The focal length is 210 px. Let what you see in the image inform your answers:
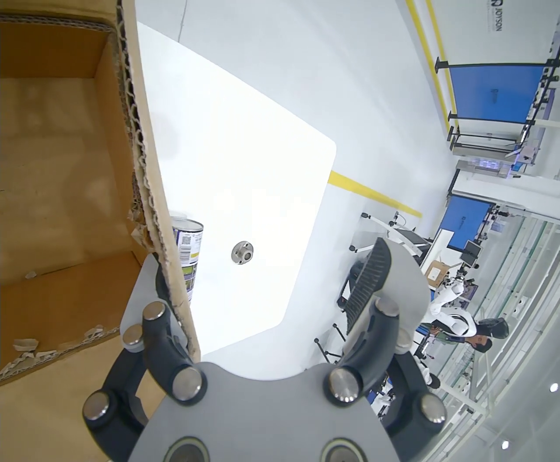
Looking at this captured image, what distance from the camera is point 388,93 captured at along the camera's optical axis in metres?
1.842

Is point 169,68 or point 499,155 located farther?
point 499,155

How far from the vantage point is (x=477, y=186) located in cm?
436.4

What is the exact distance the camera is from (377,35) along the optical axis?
4.833 feet

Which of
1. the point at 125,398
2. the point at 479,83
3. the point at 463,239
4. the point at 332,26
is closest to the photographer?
the point at 125,398

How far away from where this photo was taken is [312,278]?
2.024 m

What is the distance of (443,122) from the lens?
127.74 inches

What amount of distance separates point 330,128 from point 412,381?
63.97 inches

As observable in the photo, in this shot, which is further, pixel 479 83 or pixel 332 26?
pixel 479 83

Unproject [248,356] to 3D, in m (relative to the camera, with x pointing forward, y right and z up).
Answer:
(1.841, -0.230, -1.100)

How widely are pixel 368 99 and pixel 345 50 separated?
18.80 inches

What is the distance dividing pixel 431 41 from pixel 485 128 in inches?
80.63

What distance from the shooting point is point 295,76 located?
112.6 cm

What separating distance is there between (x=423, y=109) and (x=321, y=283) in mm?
2503

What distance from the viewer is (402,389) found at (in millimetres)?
72

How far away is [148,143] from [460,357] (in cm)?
617.7

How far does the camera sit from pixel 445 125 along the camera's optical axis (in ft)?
11.014

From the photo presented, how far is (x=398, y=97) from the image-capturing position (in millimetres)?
1993

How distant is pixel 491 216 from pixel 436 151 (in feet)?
7.716

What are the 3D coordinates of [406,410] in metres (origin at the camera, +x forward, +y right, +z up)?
(0.065, 0.042, -0.058)

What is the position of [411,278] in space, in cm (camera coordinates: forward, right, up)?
(8.5, 5.5, -2.0)

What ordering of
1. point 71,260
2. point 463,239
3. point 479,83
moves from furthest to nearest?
point 463,239 > point 479,83 > point 71,260

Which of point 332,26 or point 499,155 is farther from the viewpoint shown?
point 499,155
